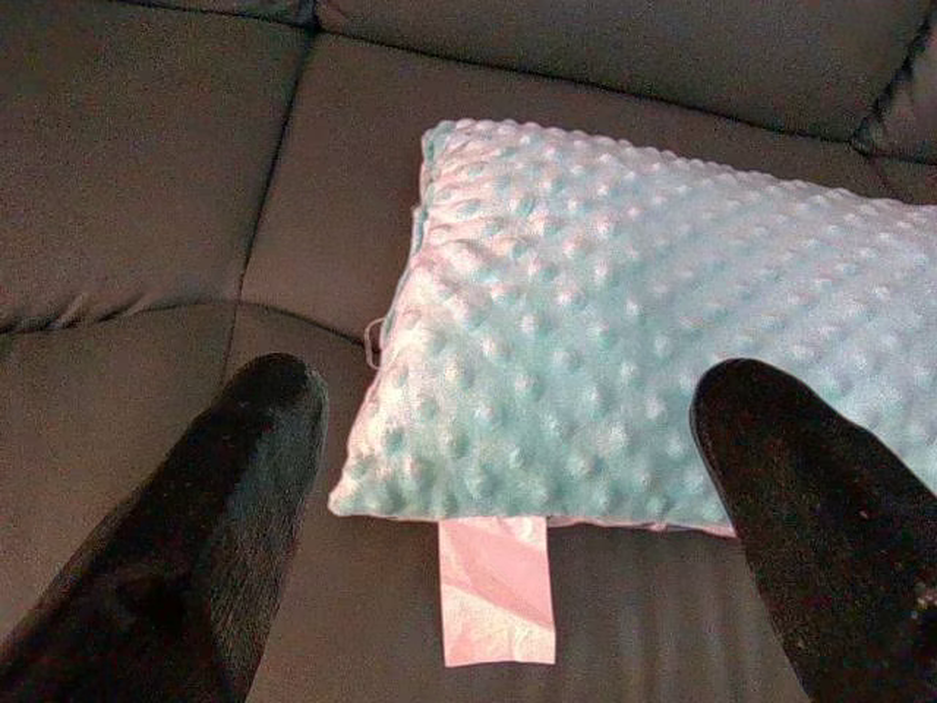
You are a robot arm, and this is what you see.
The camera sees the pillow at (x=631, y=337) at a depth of 24.8 centimeters.
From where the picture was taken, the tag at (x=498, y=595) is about 24.0 centimeters away.
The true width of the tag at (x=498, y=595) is 4.6 centimeters.
